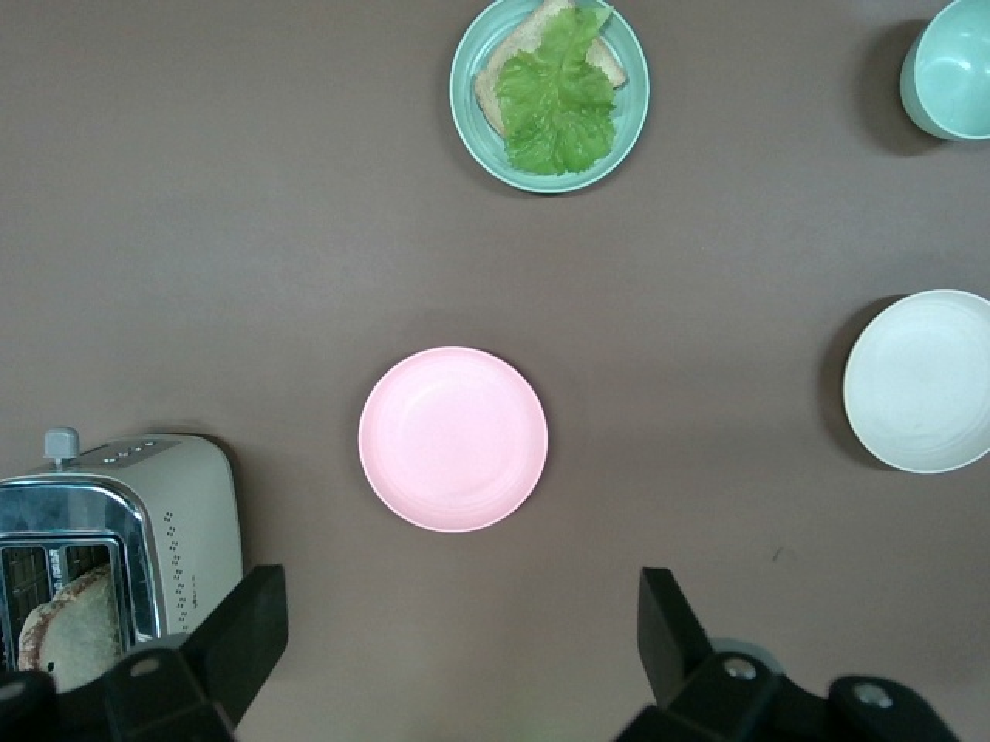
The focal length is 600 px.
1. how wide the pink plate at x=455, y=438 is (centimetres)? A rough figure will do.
20
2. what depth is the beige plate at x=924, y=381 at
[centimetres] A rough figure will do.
64
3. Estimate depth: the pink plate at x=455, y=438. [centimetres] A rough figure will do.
65
